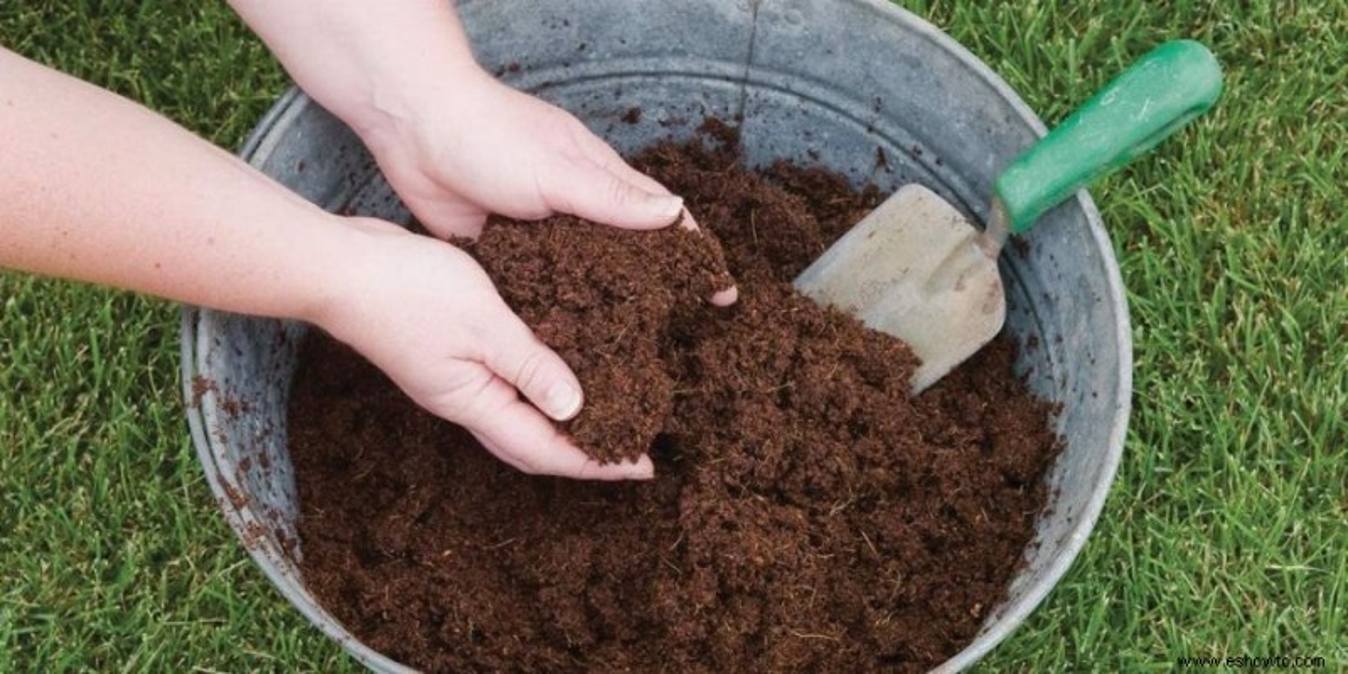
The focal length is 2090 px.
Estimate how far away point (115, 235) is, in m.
0.873
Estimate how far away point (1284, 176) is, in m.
1.228
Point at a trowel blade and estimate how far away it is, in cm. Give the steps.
Pixel: (915, 280)
Endpoints: (845, 235), (996, 332)
Apparent span = sqrt((996 - 845)**2 + (332 - 235)**2) = 179 px
Physical span ~ 9.1 cm
Depth = focal length * physical span / apparent span = 2090 * 9.1 / 179 = 106.3 cm
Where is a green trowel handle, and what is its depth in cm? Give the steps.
Pixel: (1111, 128)
Endpoints: (1003, 208), (1212, 56)
Apparent span = sqrt((1212 - 1003)**2 + (208 - 56)**2) = 258 px
Physical span ~ 11.7 cm
Depth = focal length * physical span / apparent span = 2090 * 11.7 / 258 = 94.8 cm
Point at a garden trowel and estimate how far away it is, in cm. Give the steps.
Pixel: (961, 260)
Endpoints: (860, 317), (1214, 58)
Apparent span = sqrt((1214 - 860)**2 + (317 - 58)**2) = 439 px
Physical span ~ 22.0 cm
Depth = focal length * physical span / apparent span = 2090 * 22.0 / 439 = 104.7 cm
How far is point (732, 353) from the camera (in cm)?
101.3
